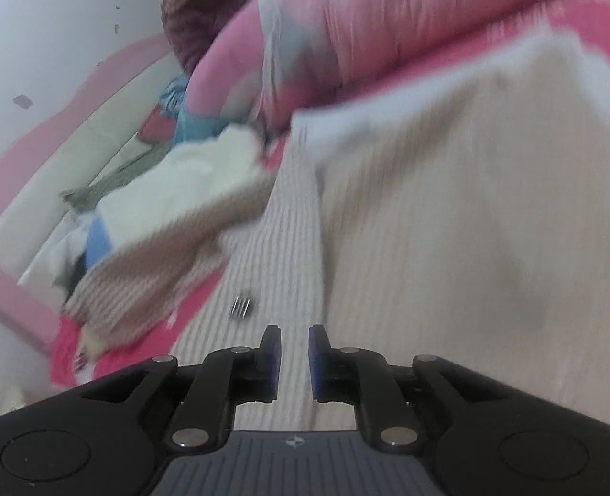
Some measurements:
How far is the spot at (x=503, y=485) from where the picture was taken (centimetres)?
4.1 centimetres
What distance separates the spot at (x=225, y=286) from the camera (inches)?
16.8 inches
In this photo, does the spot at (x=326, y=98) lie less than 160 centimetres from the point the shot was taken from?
Yes
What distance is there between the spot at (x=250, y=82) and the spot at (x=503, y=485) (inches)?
30.7 inches
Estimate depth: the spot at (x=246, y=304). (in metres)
0.382 metres
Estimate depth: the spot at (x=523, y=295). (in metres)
0.191 metres
